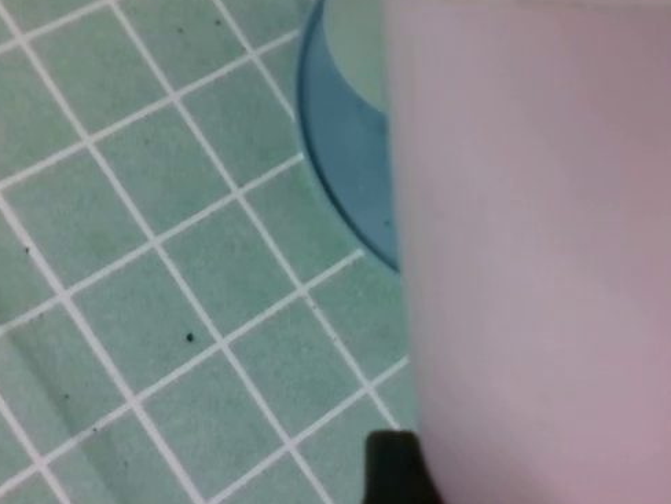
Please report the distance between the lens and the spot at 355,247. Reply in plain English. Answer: The range from the camera to the spot at 355,247 is 35.6 centimetres.
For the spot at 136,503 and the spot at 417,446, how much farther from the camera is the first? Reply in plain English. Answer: The depth gap between the spot at 417,446 and the farther spot at 136,503 is 20.2 centimetres.
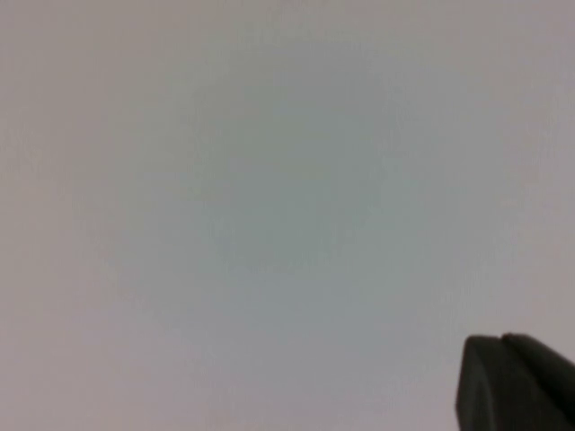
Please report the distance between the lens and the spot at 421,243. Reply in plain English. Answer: The range from the camera to the spot at 421,243 is 37.5 centimetres.
